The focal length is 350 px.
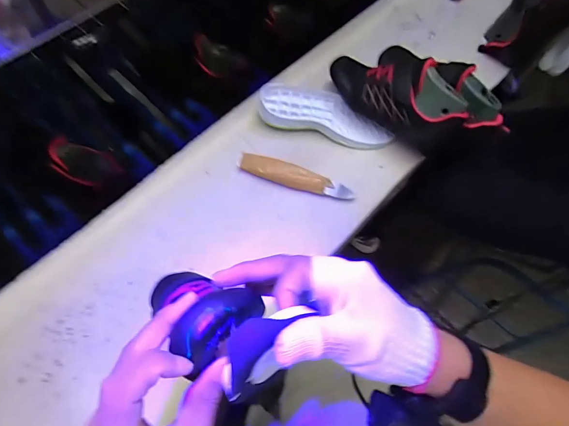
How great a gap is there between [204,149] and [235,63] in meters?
0.181

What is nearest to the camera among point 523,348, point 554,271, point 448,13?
point 448,13

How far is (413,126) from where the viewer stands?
0.487 metres

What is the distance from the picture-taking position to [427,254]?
118.1 cm

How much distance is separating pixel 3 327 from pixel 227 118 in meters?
0.394

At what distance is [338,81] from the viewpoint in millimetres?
527

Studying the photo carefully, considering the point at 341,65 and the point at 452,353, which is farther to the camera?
the point at 341,65

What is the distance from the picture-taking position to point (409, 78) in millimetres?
476

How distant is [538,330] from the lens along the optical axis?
0.996 meters

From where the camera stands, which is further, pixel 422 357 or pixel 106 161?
pixel 106 161

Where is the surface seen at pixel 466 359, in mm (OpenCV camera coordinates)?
(141, 114, 269)

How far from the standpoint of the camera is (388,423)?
11.06 inches

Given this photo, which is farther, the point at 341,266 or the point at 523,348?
the point at 523,348

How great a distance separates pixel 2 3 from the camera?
0.460 meters

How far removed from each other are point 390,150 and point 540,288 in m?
0.676

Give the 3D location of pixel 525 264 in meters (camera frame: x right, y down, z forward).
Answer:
(0.604, 0.131, 0.877)

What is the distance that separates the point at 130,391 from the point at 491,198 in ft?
3.182

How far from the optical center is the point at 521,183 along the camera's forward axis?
31.86 inches

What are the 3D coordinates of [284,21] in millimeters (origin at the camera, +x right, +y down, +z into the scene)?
(-2, -335, 618)

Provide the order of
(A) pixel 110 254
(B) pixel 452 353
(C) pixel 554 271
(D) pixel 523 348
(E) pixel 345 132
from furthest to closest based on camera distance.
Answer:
1. (D) pixel 523 348
2. (C) pixel 554 271
3. (E) pixel 345 132
4. (A) pixel 110 254
5. (B) pixel 452 353

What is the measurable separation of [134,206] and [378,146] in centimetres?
36.1

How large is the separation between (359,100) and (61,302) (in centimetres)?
47.6

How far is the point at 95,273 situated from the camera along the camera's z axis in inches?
16.82
